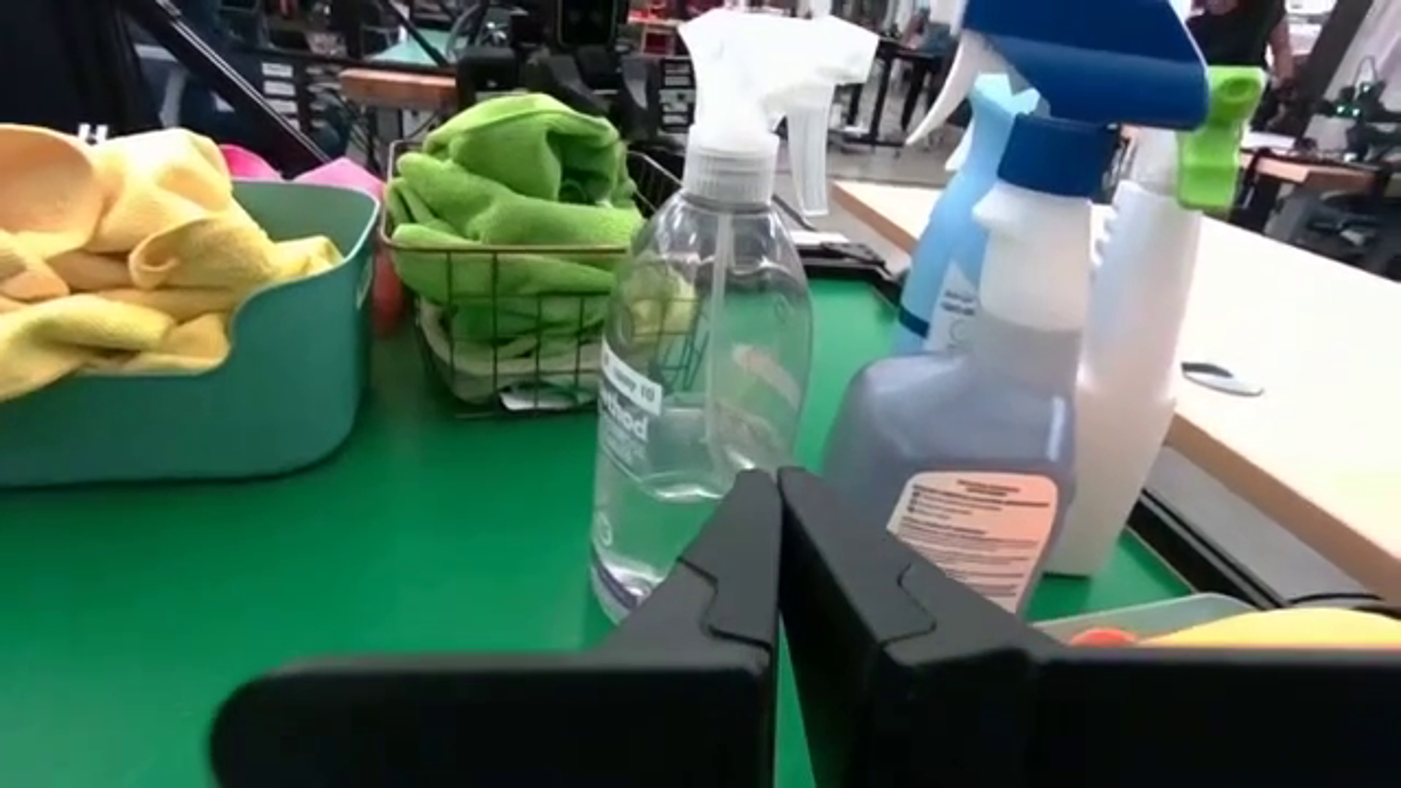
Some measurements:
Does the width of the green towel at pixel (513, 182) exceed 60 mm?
yep
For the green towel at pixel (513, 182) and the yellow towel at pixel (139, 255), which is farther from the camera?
the green towel
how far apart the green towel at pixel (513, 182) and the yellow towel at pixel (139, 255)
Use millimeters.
183 mm
